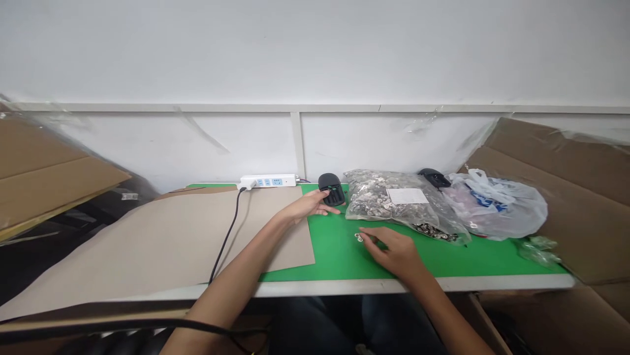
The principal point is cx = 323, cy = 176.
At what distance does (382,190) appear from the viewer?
44.3cm

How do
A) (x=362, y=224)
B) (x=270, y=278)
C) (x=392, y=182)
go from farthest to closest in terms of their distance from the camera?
(x=392, y=182) → (x=362, y=224) → (x=270, y=278)

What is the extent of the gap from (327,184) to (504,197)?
0.484 meters

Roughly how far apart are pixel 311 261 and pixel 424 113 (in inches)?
22.50

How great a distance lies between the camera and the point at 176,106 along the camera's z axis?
390mm

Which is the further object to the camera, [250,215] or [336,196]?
[250,215]

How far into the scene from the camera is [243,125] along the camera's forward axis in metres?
0.437

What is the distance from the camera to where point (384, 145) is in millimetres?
517

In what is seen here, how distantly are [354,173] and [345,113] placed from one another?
25.5 cm

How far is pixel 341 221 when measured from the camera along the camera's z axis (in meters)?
0.423

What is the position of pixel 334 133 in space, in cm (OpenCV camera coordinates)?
(3.3, -17.5, 47.4)

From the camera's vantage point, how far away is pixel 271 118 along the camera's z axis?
0.420 meters

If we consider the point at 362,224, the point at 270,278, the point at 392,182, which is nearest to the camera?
the point at 270,278

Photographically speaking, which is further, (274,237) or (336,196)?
(336,196)

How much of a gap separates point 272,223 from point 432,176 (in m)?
0.542

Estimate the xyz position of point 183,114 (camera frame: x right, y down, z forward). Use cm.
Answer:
(-37.4, -22.1, 41.3)

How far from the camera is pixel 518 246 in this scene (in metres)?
0.382

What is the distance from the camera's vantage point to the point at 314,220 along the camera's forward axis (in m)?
0.431

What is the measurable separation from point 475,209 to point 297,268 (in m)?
0.475

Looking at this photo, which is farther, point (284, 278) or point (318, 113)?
point (318, 113)

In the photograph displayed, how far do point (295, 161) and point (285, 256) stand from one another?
357 mm

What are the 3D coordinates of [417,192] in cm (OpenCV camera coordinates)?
(25.9, 5.9, 42.6)

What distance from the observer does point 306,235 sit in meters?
0.390
